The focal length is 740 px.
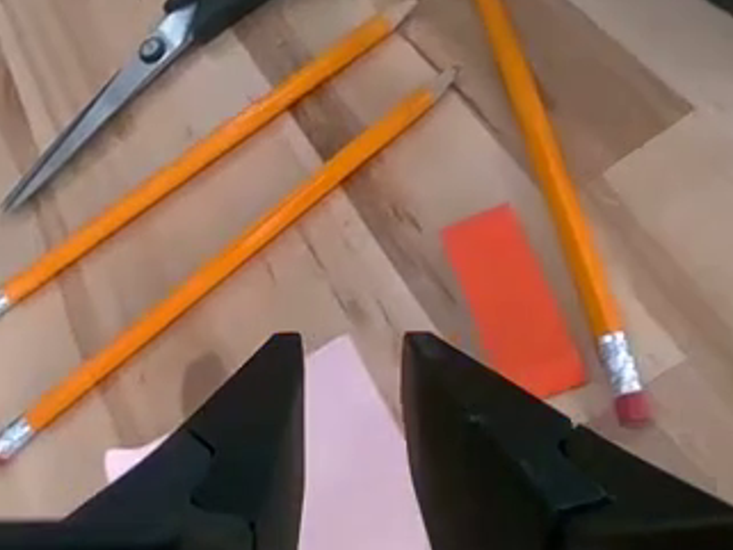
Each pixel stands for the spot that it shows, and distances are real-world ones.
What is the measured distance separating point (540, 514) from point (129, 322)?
18.7 cm

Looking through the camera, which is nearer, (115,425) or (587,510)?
(587,510)

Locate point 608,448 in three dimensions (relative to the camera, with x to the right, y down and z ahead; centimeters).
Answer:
(2.2, 1.6, 7.3)

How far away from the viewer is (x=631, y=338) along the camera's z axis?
18.3 cm

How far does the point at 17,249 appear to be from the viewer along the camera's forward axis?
25.7 centimetres

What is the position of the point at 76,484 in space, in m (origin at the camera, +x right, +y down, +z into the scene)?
(-0.086, 0.062, 0.214)

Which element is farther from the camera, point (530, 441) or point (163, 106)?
point (163, 106)

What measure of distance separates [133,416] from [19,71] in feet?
0.551

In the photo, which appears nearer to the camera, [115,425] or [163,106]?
[115,425]

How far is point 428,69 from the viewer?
0.752 ft

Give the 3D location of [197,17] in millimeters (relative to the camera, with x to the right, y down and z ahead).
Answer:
(-62, -94, 259)

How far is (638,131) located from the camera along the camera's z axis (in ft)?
0.659

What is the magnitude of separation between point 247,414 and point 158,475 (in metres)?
0.015

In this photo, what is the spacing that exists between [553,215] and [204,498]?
153mm

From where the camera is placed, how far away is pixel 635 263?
0.189 metres

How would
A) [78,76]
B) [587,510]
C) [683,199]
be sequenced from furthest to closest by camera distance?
[78,76], [683,199], [587,510]

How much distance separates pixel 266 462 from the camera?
0.222ft

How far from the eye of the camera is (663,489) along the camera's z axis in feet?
0.217

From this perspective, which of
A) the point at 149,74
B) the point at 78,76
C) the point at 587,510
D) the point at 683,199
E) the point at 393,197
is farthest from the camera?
the point at 78,76

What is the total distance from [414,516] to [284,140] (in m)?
0.121

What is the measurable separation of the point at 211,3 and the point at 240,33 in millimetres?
15

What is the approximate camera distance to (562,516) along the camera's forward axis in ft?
0.202

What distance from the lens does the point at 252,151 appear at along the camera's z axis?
23.9cm
